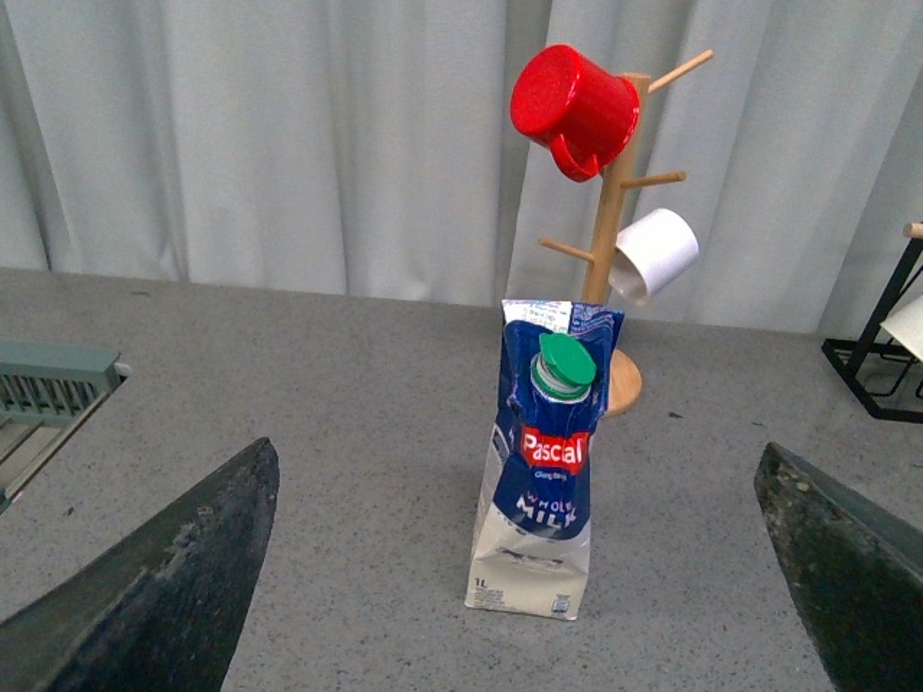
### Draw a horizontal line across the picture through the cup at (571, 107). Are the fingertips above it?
No.

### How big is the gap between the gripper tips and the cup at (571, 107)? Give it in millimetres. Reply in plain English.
About 352 millimeters.

